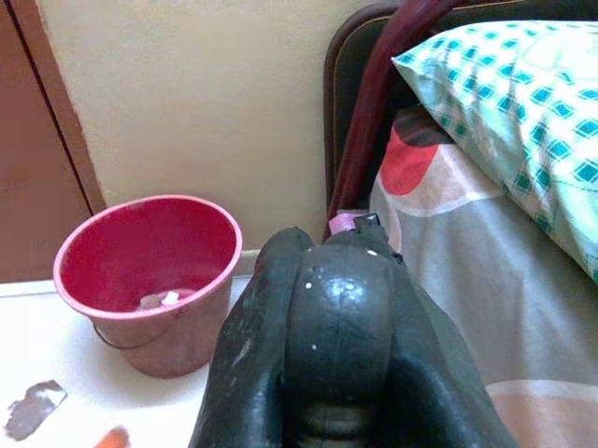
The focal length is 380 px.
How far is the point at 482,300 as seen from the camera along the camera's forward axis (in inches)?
14.27

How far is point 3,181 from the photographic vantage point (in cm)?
67.4

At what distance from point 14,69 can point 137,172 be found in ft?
0.755

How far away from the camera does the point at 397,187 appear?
512 mm

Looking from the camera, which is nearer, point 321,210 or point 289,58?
point 289,58

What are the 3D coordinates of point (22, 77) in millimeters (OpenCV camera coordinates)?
(-416, -214, 566)

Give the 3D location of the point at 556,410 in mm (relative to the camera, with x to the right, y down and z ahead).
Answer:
(194, 144, 287)

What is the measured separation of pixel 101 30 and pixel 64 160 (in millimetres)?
248

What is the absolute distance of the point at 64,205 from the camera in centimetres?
72.8

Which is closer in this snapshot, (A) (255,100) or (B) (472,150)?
(B) (472,150)

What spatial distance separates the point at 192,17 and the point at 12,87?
0.298 meters

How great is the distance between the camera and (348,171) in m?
0.630

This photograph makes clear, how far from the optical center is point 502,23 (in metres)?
0.414

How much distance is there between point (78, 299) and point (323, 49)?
549mm

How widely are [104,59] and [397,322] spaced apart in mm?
642

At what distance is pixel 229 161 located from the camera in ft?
2.315

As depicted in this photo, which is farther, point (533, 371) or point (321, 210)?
point (321, 210)

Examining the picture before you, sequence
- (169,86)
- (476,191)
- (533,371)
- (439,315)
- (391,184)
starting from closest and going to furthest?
(439,315) < (533,371) < (476,191) < (391,184) < (169,86)

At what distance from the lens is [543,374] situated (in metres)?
0.299

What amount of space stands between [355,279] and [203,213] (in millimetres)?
694

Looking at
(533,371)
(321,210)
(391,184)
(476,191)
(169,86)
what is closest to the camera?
(533,371)

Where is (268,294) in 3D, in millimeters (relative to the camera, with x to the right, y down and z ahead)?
(-5, 13, 64)

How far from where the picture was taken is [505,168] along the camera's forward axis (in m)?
0.349
